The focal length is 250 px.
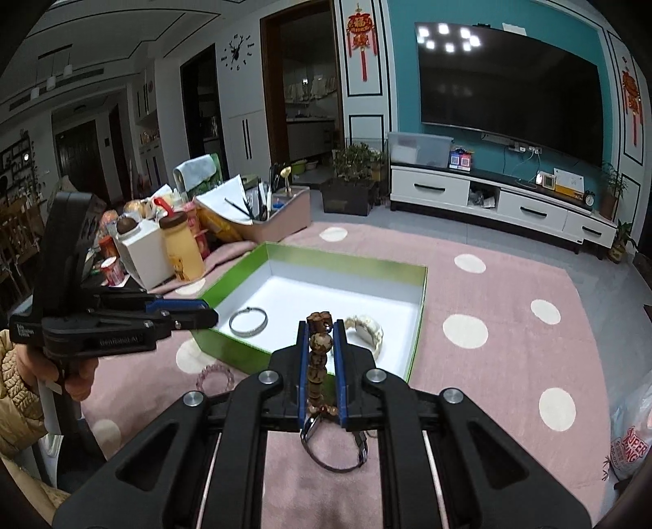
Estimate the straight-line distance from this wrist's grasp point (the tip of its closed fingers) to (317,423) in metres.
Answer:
0.16

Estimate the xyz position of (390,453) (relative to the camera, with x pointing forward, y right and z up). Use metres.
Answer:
(0.045, 0.016, -0.045)

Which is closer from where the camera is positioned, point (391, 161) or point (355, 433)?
point (355, 433)

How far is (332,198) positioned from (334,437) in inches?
72.19

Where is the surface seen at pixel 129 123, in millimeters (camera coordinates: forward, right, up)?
(2908, -3438, 2514)

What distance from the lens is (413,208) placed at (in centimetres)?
184.6

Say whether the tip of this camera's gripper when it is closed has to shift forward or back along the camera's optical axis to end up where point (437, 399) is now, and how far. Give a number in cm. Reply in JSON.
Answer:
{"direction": "back", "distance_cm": 6.3}

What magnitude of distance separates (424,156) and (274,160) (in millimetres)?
1705

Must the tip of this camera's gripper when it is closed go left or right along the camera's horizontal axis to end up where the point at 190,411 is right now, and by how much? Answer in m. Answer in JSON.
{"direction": "left", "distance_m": 0.040}

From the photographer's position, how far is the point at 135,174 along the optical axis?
11.281ft

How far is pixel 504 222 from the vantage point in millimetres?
1483

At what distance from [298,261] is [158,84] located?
13.075ft

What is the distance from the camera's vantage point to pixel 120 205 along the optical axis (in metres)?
3.79

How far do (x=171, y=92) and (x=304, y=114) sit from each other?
224.9 centimetres

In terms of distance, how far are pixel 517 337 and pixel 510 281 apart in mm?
157

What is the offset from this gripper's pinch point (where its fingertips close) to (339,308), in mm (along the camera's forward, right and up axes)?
(250, 25, -31)

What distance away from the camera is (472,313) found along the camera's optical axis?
34.1cm

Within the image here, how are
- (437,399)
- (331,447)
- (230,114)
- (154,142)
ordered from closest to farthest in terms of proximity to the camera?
(437,399) < (331,447) < (230,114) < (154,142)

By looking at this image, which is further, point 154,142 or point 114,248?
point 154,142

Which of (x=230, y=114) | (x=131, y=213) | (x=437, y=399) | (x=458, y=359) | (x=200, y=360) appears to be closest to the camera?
(x=437, y=399)

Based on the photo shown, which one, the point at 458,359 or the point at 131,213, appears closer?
the point at 458,359

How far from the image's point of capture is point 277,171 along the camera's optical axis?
60.7cm

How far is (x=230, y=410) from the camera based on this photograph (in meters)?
0.06

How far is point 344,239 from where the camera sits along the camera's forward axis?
581 mm

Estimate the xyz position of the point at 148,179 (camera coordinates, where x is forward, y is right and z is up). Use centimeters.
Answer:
(339.7, -302.8, 146.9)

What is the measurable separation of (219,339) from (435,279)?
36.9 cm

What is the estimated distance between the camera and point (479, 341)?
29.2 cm
